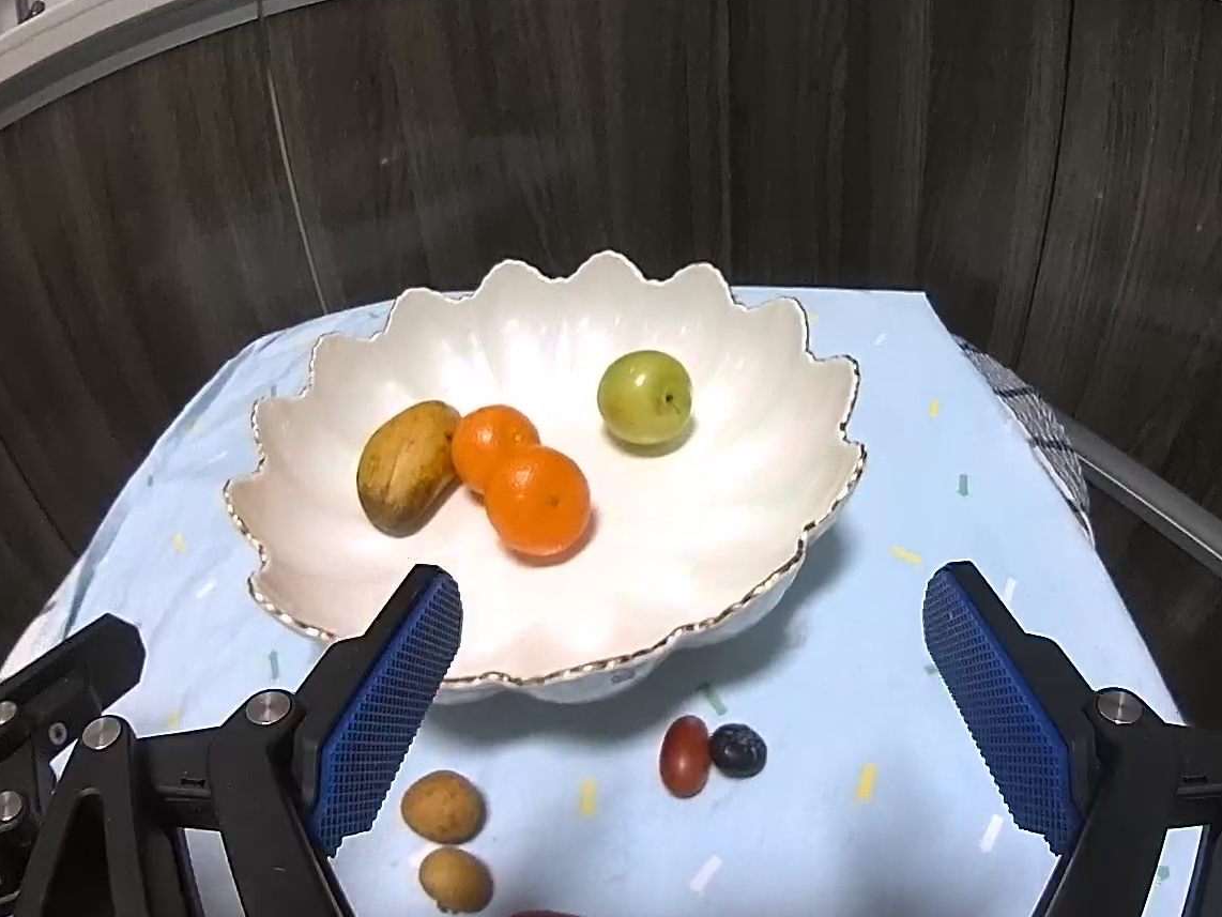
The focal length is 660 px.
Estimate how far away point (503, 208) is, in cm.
59.0
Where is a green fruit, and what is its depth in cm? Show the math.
Position in the image: (642, 391)
Opposite edges: (644, 350), (644, 445)
Apparent span = 445 − 350 = 95 px
Physical span ≈ 4.7 cm
Depth = focal length × physical span ÷ apparent span = 660 × 4.7 ÷ 95 = 32.7 cm
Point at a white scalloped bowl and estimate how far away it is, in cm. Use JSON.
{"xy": [702, 531], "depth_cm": 29.4}
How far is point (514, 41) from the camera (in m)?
0.51
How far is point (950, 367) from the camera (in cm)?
38.9
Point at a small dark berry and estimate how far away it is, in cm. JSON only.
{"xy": [737, 748], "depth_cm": 19.8}
